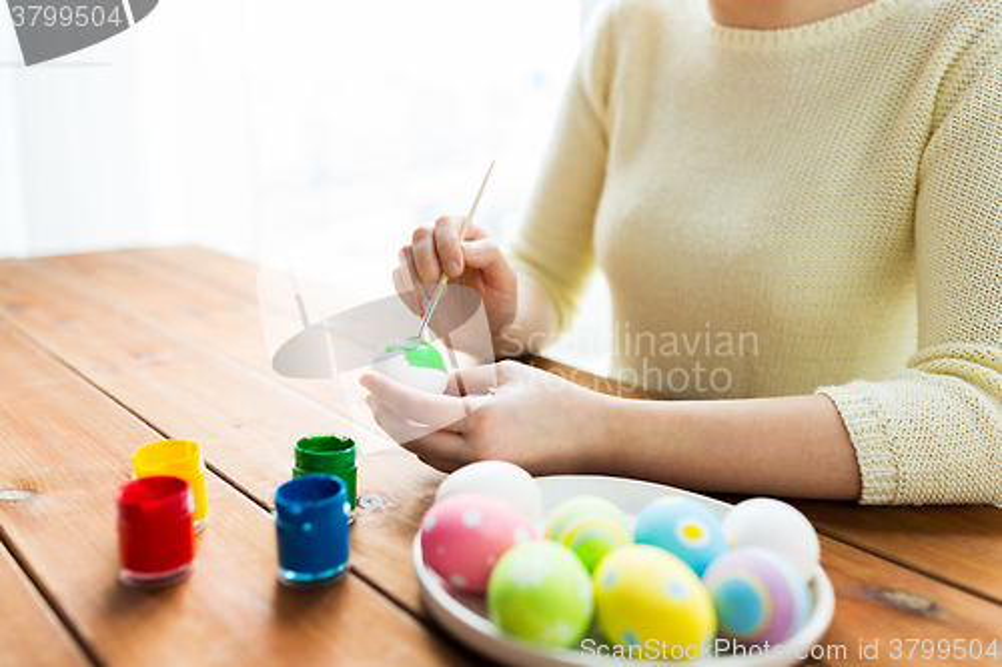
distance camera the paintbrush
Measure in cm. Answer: I'd estimate 80.1 centimeters.
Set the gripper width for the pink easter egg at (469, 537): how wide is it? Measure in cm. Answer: Best guess: 4.4 centimeters.
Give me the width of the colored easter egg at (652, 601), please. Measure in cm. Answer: Close to 4.3 centimeters.
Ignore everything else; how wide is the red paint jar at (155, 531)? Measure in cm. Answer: Just about 3.5 centimeters.
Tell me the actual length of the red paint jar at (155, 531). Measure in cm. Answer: I make the red paint jar at (155, 531) about 5.1 centimeters.
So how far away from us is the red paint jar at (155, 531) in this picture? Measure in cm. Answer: It's roughly 56.0 centimeters from the lens.
